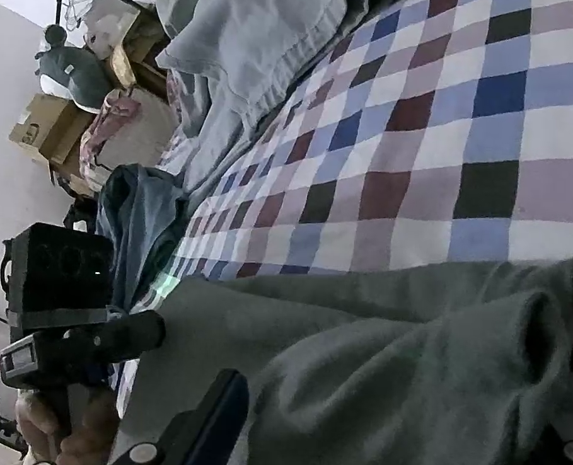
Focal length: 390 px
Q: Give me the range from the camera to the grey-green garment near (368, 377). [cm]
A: 8.6 cm
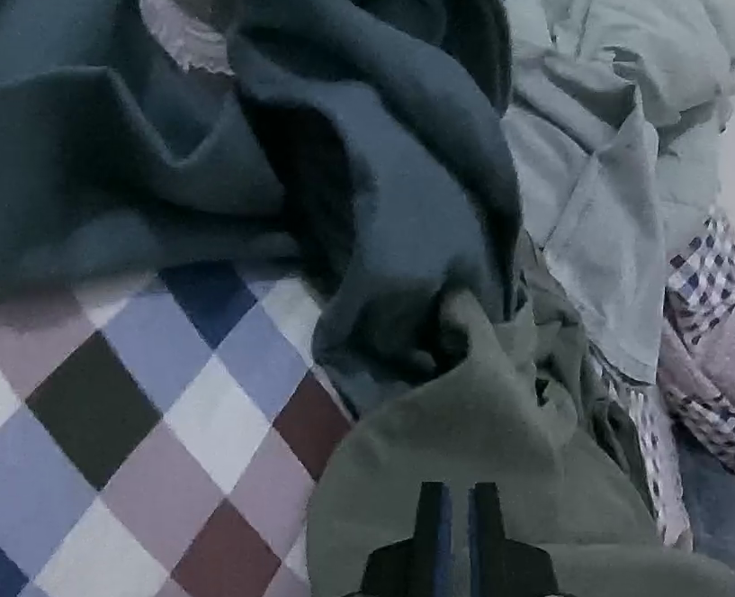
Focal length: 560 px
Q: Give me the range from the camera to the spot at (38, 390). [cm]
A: 9.8 cm
